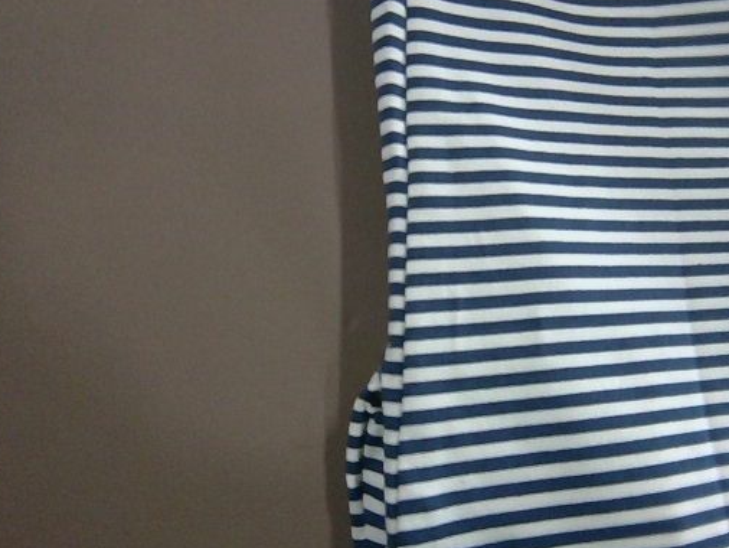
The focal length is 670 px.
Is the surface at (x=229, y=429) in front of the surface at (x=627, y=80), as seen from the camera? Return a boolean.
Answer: True
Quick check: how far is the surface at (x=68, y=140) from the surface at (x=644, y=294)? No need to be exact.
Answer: Approximately 16 centimeters
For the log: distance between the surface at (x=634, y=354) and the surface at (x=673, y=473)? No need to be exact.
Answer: Approximately 3 centimeters
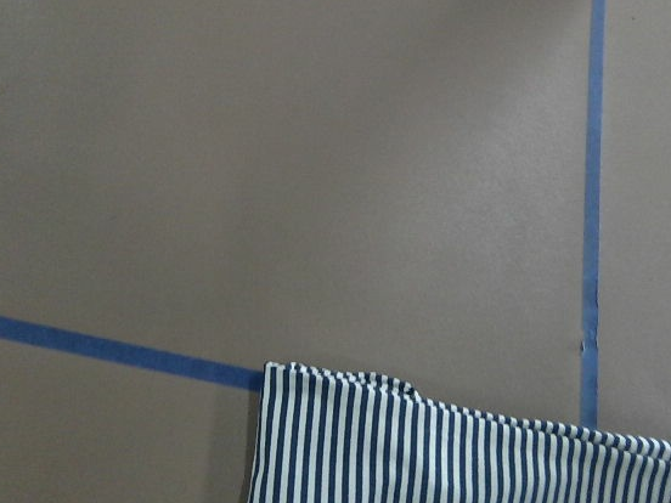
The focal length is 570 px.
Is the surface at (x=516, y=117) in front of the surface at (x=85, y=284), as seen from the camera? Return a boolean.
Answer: False
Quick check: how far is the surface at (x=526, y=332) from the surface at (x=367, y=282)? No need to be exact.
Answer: Approximately 9 centimeters
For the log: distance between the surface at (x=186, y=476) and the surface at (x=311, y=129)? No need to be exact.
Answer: Approximately 20 centimeters
